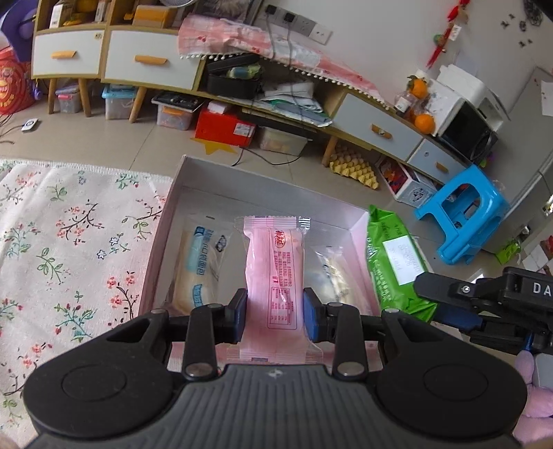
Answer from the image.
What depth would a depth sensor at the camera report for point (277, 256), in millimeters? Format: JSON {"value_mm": 153}
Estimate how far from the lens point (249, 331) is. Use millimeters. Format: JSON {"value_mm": 131}
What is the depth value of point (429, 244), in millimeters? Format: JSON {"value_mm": 1130}
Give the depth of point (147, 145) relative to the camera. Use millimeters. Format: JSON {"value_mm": 812}
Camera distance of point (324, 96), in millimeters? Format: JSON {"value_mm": 970}
